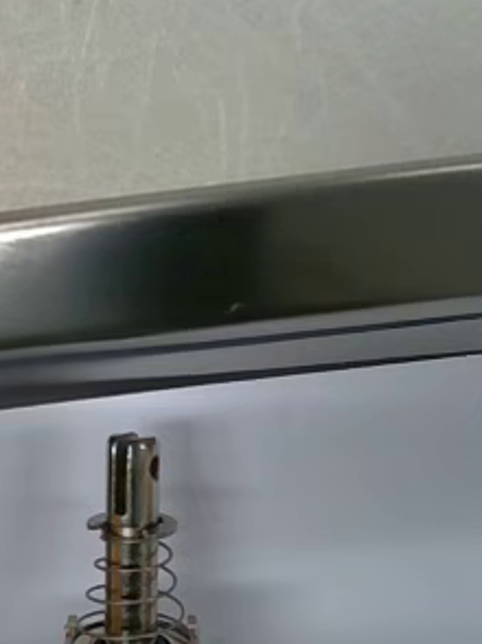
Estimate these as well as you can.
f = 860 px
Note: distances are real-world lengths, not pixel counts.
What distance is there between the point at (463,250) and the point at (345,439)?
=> 0.037 meters
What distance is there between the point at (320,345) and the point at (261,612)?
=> 0.036 meters
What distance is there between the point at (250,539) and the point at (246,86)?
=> 0.056 meters
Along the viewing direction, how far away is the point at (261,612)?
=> 0.112 meters
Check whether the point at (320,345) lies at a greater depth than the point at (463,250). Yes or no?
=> yes
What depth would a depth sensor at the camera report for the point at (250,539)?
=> 0.110 meters
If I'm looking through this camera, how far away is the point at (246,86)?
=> 0.102 meters
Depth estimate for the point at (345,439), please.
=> 0.109 meters
